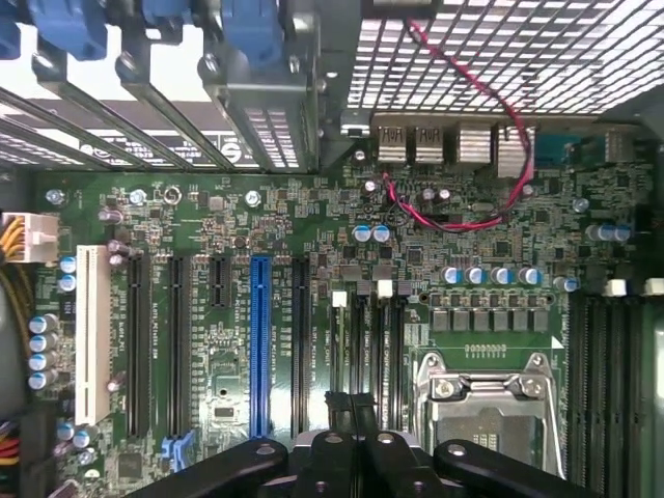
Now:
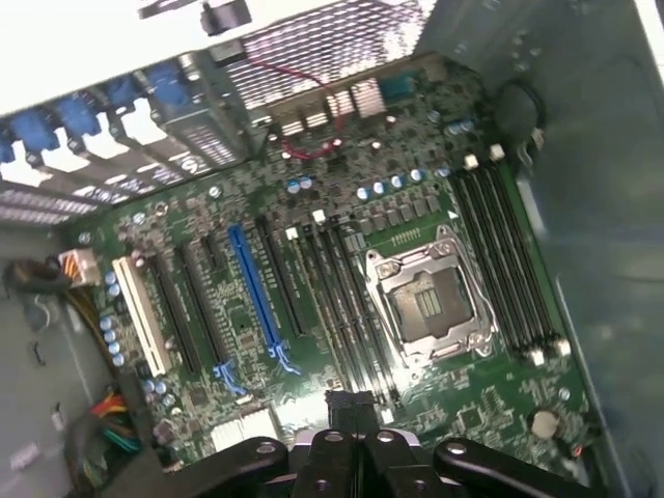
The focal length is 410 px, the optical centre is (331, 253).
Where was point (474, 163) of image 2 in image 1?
[620, 292]
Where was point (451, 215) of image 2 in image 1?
[555, 344]
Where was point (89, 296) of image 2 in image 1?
[31, 277]
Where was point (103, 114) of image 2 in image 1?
[116, 29]
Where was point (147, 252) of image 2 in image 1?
[132, 247]
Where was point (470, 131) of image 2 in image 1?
[621, 242]
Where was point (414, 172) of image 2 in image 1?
[530, 272]
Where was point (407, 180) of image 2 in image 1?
[515, 277]
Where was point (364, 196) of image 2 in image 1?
[453, 280]
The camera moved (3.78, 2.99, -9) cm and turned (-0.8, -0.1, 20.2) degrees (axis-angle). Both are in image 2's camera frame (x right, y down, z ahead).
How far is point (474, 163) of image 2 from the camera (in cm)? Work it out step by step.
Same point in image 1: (620, 292)
Lens distortion: small
With the camera's turn undone = (620, 292) rotated by (0.8, 0.1, -20.2) degrees = (616, 184)
Disparity in x = 616 − 474 = 142 px
Pixels from centre = 616 − 331 = 285 px
Depth = (focal length × move right − pixels from centre × move ahead) ÷ disparity = (410 × 3.78 − 285 × (-9)) ÷ 142 = (1549.8 − (-2565)) ÷ 142 = 4114.8 ÷ 142 = 29.0 cm
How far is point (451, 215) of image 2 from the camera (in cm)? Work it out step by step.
Same point in image 1: (555, 344)
Lens distortion: small
With the camera's turn undone = (555, 344) rotated by (0.8, 0.1, -20.2) degrees = (572, 255)
Disparity in x = 572 − 451 = 121 px
Pixels from centre = 572 − 331 = 241 px
Depth = (focal length × move right − pixels from centre × move ahead) ÷ disparity = (410 × 3.78 − 241 × (-9)) ÷ 121 = (1549.8 − (-2169)) ÷ 121 = 3718.8 ÷ 121 = 30.7 cm
